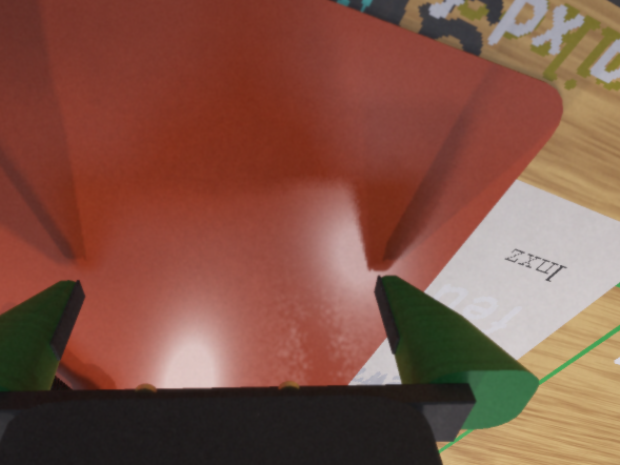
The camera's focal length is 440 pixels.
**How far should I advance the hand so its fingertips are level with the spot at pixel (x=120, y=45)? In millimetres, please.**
5mm

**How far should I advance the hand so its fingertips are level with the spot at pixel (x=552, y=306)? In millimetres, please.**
6mm

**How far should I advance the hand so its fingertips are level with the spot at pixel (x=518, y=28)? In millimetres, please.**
5mm

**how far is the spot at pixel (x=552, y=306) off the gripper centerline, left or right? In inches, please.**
Right by 5.0in

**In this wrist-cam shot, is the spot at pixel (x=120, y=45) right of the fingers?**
No

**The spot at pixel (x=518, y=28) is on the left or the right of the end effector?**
Right

